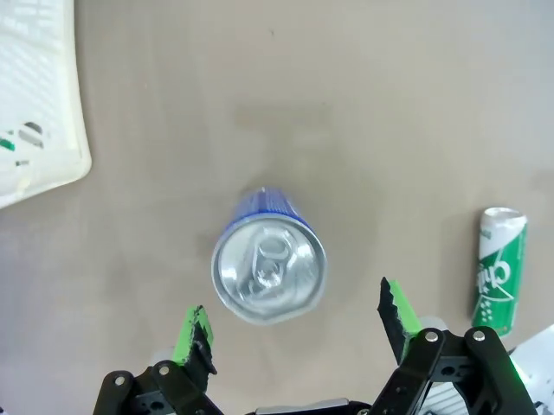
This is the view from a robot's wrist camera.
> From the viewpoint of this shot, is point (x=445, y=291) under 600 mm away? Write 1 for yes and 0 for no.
1
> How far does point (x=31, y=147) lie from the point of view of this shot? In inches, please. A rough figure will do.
7 in
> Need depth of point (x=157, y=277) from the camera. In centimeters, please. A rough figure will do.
27 cm
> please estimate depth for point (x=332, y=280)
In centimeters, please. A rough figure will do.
28 cm
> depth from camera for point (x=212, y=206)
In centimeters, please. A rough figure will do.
26 cm
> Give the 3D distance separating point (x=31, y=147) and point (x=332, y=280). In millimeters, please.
275 mm
